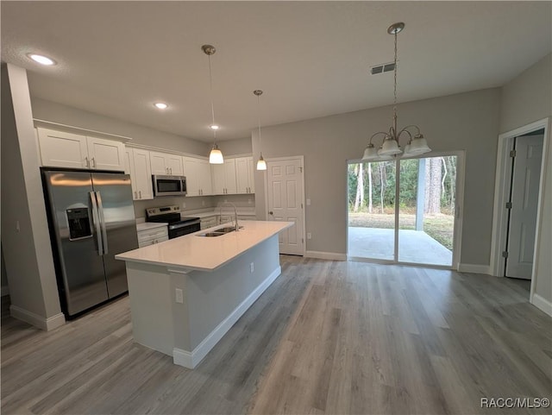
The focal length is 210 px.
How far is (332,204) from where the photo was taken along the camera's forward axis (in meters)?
4.10

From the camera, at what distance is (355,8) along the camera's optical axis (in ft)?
5.17

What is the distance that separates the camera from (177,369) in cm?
175

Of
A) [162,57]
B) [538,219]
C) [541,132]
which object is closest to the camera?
[162,57]

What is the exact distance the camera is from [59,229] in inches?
91.3

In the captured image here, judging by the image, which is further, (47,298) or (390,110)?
(390,110)

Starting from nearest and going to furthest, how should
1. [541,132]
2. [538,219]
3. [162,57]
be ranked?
[162,57], [538,219], [541,132]

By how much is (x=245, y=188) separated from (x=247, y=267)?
2880mm

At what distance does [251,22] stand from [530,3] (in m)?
2.12

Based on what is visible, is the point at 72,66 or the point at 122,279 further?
the point at 122,279

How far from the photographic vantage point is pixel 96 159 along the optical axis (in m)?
2.84

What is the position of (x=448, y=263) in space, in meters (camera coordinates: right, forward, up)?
(2.99, 3.62, -0.97)

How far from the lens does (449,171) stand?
3.47 metres

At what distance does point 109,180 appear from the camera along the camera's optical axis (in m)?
2.78

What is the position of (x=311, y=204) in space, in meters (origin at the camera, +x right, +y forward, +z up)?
(0.73, 4.29, 0.05)

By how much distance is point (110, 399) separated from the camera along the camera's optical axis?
1.50 meters

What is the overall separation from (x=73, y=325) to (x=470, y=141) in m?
5.85

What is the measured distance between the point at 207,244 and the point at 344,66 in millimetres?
2461

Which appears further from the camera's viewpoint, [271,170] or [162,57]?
[271,170]

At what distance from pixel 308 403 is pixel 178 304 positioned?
120cm

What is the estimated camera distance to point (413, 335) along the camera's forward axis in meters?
2.05

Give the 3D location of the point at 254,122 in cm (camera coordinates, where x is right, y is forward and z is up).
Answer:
(-42, 414, 169)

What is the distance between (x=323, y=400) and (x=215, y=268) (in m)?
1.18
